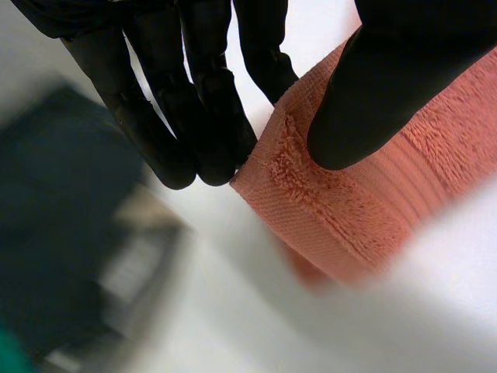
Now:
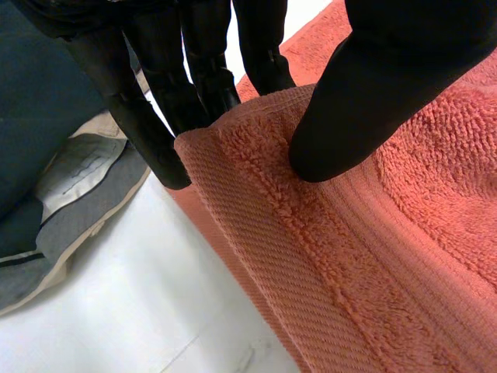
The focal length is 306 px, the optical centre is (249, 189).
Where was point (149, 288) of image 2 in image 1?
[233, 355]
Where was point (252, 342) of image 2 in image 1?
out of view
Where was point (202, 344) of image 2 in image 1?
out of view
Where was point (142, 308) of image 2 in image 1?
out of view
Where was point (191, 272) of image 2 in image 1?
[266, 334]
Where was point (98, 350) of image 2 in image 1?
out of view
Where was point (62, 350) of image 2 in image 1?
out of view
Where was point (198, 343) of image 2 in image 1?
out of view
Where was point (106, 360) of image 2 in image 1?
out of view
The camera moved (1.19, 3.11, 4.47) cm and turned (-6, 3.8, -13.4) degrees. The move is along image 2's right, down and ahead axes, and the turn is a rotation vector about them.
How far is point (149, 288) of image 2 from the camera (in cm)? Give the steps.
Match in image 1: (233, 355)
Lens distortion: small
Corrected for the turn = (233, 355) rotated by (6, -3.8, 13.4) degrees = (181, 307)
Parallax in x = 181 - 149 = 32 px
Pixels from centre = 181 - 249 = -68 px
Depth = (focal length * move right - pixels from centre * move ahead) / parallax = (306 * 1.19 - (-68) * 4.47) / 32 = (364.14 - (-303.96)) / 32 = 668.1 / 32 = 20.9 cm
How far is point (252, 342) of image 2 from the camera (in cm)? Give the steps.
Match in image 1: out of view, so can't triangulate
Depth by eye ≈ 16.5 cm
